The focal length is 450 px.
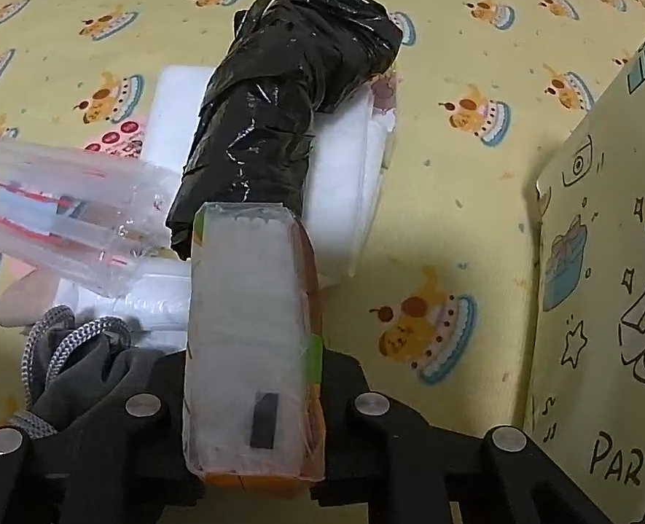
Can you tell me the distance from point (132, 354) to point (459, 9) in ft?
0.92

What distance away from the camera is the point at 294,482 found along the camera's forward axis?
0.07 meters

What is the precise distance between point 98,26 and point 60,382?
0.24m

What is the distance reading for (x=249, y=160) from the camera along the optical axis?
11.0 cm

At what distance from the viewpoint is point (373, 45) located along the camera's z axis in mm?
131

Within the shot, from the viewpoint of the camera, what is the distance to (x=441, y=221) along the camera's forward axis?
0.18 metres

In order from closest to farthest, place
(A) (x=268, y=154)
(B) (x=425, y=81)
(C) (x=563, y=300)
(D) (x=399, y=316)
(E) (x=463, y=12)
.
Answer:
(A) (x=268, y=154)
(C) (x=563, y=300)
(D) (x=399, y=316)
(B) (x=425, y=81)
(E) (x=463, y=12)

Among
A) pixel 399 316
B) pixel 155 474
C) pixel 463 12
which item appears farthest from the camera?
pixel 463 12

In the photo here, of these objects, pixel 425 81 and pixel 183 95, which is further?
pixel 425 81

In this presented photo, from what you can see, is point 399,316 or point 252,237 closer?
point 252,237

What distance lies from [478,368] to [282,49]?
0.405 ft

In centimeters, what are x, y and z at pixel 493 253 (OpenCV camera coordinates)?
(6.9, -0.2, 17.4)

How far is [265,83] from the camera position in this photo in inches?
4.33

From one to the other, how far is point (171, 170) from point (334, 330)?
0.256 ft

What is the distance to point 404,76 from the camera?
0.721 ft

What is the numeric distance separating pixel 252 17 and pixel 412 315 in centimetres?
11.6

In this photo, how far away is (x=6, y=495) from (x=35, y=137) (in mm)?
200

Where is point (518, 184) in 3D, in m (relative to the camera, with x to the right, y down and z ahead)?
(0.091, -0.032, 0.191)

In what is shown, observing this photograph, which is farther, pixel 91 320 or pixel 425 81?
pixel 425 81

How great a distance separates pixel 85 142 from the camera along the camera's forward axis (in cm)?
19.0

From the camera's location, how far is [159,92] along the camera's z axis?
0.503 ft

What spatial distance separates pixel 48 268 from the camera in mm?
134

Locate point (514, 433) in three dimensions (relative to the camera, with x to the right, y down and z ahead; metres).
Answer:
(0.037, 0.033, 0.076)
